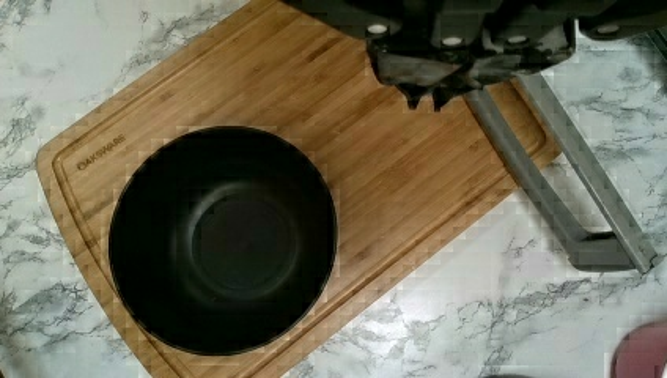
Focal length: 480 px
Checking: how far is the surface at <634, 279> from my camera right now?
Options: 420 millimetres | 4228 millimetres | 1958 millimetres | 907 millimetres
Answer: 420 millimetres
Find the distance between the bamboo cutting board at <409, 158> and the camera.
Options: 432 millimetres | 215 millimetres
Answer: 432 millimetres
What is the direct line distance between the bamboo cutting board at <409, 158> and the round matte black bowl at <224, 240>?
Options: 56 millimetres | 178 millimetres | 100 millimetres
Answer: 178 millimetres
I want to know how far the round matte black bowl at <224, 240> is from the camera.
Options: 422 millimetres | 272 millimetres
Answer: 422 millimetres
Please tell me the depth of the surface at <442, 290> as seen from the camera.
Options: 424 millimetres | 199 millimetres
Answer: 424 millimetres
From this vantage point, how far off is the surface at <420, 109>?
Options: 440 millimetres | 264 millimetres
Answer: 440 millimetres
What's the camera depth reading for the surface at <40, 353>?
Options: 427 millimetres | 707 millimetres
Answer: 427 millimetres
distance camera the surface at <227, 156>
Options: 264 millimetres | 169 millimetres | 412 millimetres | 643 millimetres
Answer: 412 millimetres
